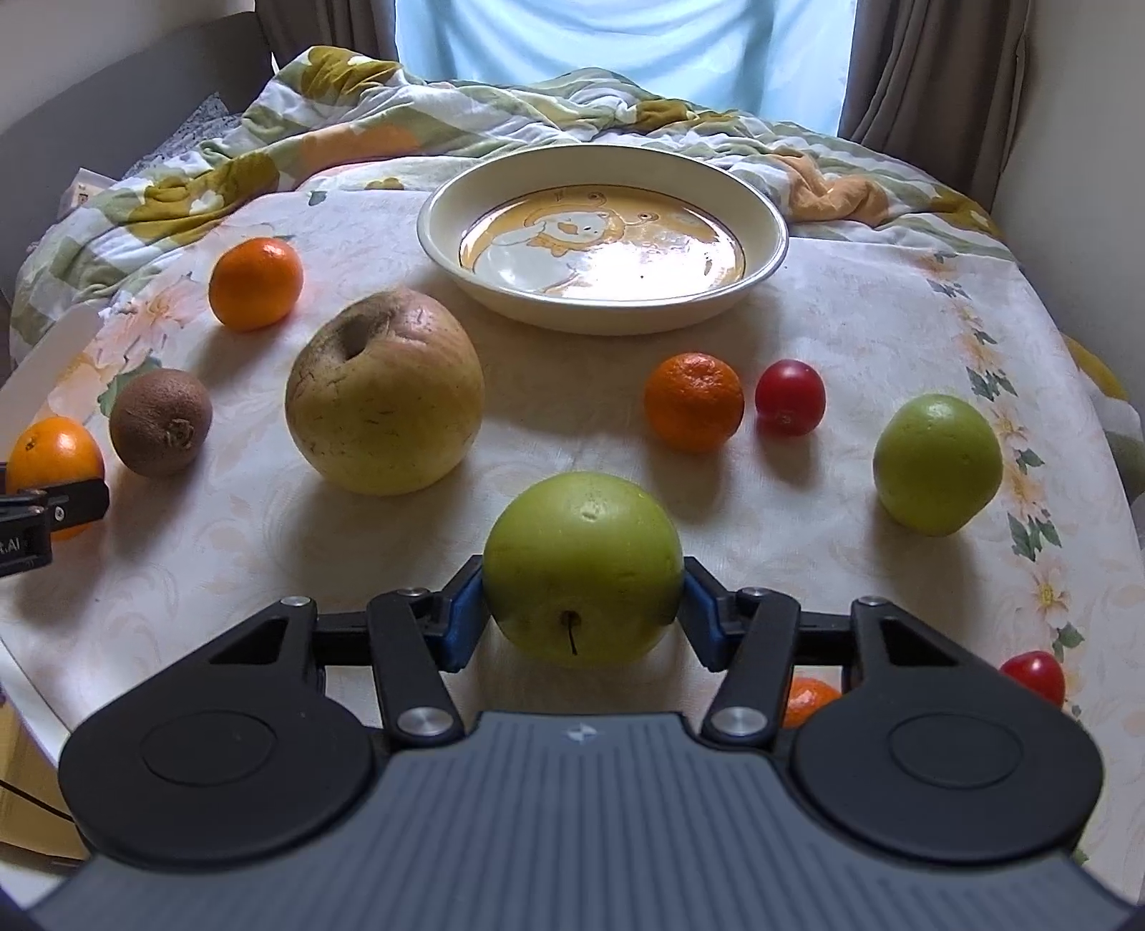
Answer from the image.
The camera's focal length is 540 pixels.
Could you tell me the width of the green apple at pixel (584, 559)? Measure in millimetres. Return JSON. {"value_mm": 46}
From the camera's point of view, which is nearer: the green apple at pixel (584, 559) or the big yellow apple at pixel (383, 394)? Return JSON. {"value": "green apple"}
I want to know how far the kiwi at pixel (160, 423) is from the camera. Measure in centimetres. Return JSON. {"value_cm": 17.0}
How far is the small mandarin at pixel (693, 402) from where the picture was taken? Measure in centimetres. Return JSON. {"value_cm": 18.4}
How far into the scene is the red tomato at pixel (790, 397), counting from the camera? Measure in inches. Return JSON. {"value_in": 7.7}
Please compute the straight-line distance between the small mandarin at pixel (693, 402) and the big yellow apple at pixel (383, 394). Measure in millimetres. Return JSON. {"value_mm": 104}
